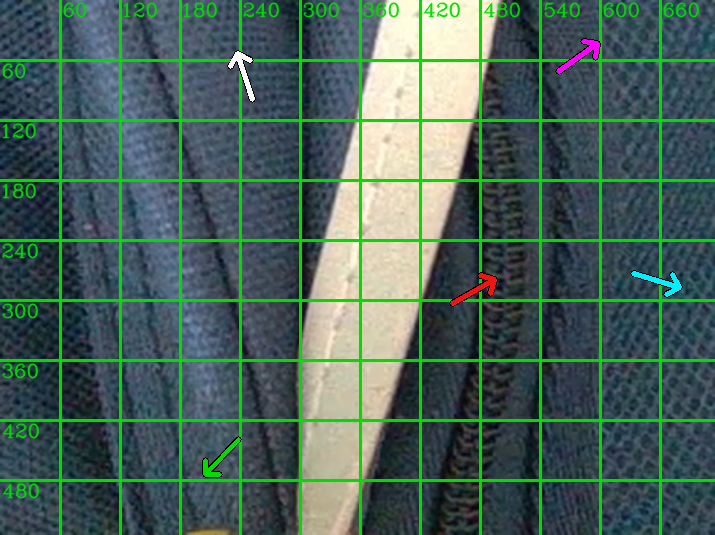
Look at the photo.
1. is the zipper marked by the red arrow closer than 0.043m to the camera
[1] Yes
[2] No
2
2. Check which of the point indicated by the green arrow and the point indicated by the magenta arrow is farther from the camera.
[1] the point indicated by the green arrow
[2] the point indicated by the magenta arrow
2
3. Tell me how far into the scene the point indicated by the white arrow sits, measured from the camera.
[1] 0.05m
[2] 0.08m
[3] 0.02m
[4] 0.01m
2
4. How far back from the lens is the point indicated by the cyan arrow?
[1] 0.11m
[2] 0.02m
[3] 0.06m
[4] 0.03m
1
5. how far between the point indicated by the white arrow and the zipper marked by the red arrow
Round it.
0.04m
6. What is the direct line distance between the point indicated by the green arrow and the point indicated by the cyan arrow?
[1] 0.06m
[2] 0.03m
1
